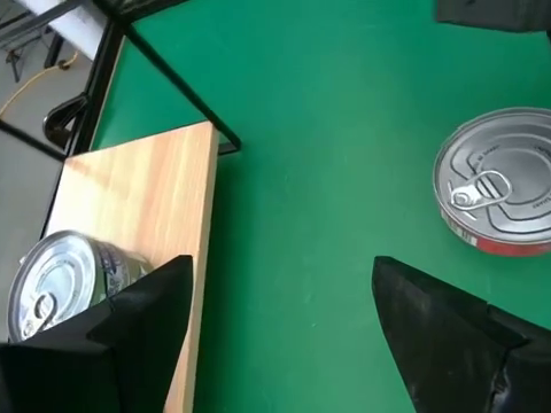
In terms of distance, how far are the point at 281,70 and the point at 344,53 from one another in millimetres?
63

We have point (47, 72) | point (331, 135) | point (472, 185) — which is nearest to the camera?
point (472, 185)

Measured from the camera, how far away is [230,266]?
0.31 m

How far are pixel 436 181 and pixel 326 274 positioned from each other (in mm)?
99

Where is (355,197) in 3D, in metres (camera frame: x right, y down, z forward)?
(0.061, -0.007, 0.290)

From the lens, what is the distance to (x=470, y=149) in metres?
0.23

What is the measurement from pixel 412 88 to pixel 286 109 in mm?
109

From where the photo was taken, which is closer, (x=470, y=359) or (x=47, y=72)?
(x=470, y=359)

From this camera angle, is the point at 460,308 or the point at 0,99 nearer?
the point at 460,308

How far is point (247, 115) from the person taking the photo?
1.203 ft

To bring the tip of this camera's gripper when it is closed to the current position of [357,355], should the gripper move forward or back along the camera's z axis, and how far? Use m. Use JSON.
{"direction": "forward", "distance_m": 0.141}

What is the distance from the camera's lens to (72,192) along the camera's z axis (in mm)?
366

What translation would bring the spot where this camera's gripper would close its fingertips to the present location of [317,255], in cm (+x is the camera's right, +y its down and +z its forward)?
(2.9, 1.7, 17.6)

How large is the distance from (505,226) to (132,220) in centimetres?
27.4

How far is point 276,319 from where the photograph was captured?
0.923 ft

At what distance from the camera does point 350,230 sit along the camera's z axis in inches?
11.13

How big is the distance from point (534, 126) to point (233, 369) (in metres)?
0.26

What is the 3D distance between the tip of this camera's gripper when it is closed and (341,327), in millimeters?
170

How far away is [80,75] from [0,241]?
1.07 m

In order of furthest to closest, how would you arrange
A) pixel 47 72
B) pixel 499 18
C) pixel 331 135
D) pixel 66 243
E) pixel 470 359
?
pixel 47 72 → pixel 331 135 → pixel 66 243 → pixel 499 18 → pixel 470 359

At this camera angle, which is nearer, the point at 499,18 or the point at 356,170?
the point at 499,18

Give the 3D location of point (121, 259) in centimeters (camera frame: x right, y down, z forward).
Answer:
(-11.0, 3.8, 25.8)

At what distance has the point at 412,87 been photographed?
30.3 centimetres

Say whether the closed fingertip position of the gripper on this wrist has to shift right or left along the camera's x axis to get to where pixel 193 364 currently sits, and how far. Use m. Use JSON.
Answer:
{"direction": "left", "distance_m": 0.061}

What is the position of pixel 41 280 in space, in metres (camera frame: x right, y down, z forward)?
(-0.163, 0.052, 0.247)

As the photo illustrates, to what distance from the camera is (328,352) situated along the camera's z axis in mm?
258

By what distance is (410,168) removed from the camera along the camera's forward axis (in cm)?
28.1
